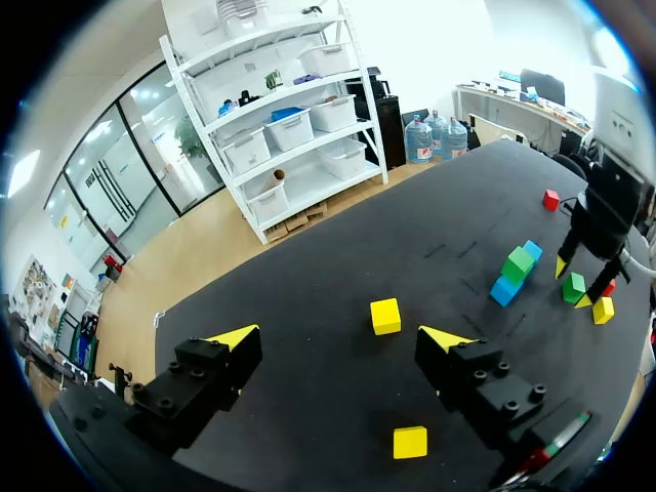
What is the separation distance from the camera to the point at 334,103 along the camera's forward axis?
3.792ft

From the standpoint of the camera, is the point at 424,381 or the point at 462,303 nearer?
the point at 424,381

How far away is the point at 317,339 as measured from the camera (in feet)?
0.819

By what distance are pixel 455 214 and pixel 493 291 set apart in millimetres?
162

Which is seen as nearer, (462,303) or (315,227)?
(462,303)

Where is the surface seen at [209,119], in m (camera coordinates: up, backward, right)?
(0.977, -1.178, -0.955)

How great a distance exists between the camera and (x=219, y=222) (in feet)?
6.421

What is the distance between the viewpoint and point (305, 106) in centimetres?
139.1

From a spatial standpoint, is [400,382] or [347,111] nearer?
[400,382]

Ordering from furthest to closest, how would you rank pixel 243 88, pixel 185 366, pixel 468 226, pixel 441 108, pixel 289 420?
pixel 441 108 → pixel 243 88 → pixel 468 226 → pixel 289 420 → pixel 185 366

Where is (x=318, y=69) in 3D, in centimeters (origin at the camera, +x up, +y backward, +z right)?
(110.7, -96.9, -11.9)

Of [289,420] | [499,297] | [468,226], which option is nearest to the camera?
[289,420]

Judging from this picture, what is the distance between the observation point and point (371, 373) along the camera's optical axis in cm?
20.7

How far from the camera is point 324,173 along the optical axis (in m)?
1.714

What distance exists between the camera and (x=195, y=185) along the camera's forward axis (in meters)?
2.351

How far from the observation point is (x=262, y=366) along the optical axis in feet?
0.775

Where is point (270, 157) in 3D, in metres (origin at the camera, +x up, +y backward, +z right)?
(0.582, -1.214, -0.423)

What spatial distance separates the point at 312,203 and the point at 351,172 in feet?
1.237

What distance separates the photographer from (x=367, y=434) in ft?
0.523

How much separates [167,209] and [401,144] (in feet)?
9.695

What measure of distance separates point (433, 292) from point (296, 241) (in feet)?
0.796

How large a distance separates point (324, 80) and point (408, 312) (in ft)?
4.475

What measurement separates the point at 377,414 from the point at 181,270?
2.040 meters
